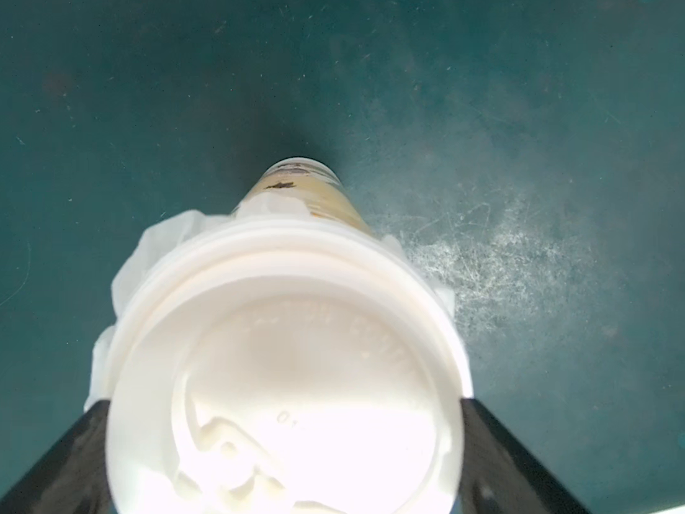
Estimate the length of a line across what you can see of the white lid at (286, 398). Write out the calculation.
True span ≈ 7.4 cm
Opposite edges: (111, 398), (459, 398)
Span in pixels = 459 − 111 = 348 px
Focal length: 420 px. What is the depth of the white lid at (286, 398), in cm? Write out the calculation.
Distance = focal length × true span / span in pixels = 420 × 7.4 / 348 = 8.9 cm
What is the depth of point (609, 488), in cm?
29.9
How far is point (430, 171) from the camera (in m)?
0.255
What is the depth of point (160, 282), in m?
0.091
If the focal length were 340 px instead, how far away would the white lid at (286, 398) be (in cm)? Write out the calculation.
Distance = focal length × true span / span in pixels = 340 × 7.4 / 348 = 7.2 cm
